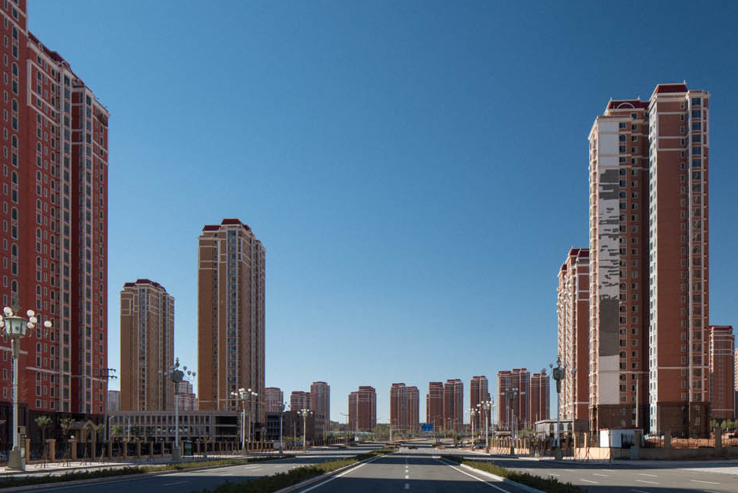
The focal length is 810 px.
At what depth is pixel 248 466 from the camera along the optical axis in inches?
1986

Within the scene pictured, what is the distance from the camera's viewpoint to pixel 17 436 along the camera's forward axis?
131ft

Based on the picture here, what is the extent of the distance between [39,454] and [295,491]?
188 ft

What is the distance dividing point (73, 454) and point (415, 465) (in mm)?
29595

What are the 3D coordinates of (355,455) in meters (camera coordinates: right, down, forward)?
(-1.08, 17.69, 68.66)

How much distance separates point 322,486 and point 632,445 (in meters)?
52.3

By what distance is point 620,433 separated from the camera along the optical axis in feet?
247

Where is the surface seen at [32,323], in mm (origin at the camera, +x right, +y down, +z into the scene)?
(-17121, 3934, 42477)

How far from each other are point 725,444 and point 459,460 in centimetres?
2943

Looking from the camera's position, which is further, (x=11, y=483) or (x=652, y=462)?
(x=652, y=462)

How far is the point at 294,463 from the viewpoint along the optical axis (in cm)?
5428

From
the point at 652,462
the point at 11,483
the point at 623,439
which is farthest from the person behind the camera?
the point at 623,439

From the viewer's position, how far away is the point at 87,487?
3021 cm

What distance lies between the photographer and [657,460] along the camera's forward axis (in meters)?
62.4

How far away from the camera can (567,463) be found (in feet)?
199

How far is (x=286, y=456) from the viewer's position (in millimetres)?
73345

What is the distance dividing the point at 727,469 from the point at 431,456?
3441cm

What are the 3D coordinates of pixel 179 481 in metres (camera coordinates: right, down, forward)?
(-7.51, 9.35, 32.62)

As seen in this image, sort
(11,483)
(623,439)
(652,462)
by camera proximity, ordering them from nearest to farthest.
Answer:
(11,483), (652,462), (623,439)

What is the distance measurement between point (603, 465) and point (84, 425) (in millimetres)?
48196

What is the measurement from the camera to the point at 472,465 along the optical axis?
4550 cm
